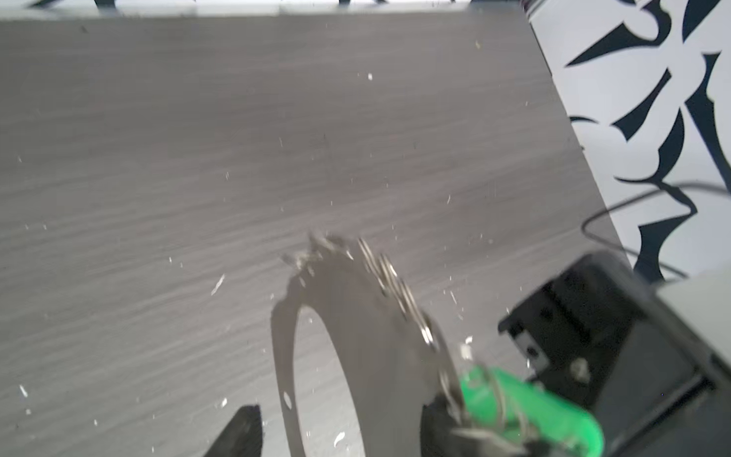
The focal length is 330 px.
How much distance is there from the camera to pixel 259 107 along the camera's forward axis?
1.424ft

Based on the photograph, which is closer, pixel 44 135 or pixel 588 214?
pixel 44 135

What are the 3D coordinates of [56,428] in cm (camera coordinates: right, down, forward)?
(-28.6, 17.3, 27.8)

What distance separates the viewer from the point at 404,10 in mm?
594

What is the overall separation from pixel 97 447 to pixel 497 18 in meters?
0.849

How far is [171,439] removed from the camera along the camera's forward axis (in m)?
0.311

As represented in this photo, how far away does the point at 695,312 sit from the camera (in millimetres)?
133

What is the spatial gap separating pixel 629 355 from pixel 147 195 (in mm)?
416

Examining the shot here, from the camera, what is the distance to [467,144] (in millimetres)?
559

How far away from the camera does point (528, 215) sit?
0.572m

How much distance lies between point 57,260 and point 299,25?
16.46 inches

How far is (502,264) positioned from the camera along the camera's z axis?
0.525 m

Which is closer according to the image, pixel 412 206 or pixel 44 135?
pixel 44 135

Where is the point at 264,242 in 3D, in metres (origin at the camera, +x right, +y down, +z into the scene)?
(-0.123, 0.016, 0.394)

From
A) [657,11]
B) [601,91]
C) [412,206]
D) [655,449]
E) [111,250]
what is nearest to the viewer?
[655,449]

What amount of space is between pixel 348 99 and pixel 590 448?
0.468m

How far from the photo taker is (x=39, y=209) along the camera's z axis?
311 millimetres

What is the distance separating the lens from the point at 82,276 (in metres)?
0.313

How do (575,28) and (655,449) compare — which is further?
(575,28)

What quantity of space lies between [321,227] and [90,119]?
28.7cm

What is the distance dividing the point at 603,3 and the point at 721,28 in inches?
7.18

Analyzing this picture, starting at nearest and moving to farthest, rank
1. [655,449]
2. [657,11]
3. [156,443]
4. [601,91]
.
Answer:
[655,449]
[156,443]
[657,11]
[601,91]

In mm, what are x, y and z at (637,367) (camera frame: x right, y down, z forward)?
(87, 42, 115)
